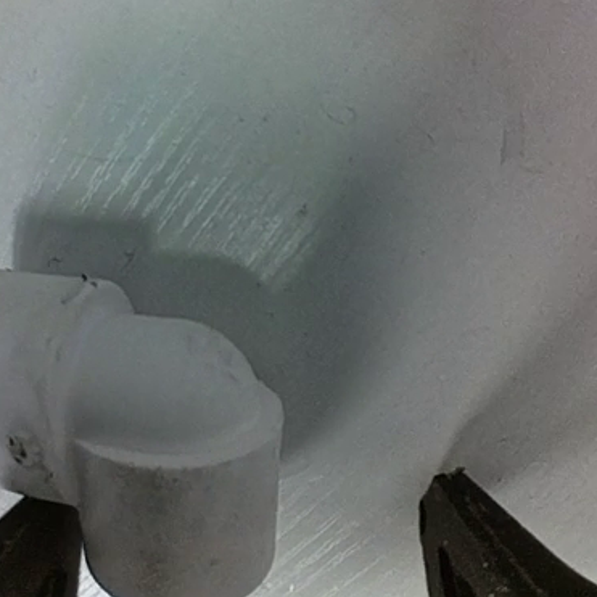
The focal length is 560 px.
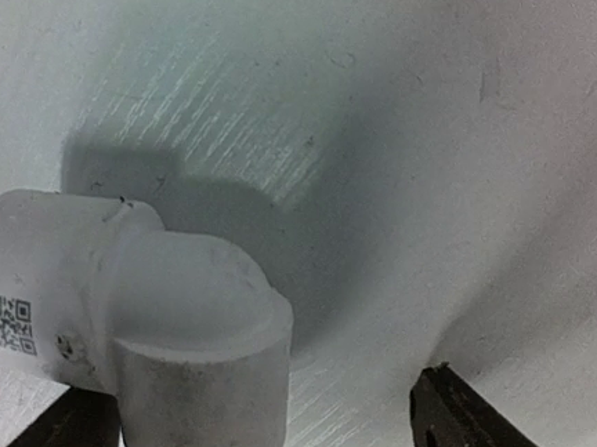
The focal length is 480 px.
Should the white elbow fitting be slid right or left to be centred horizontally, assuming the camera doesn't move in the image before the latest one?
right
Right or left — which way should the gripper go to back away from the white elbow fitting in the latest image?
right
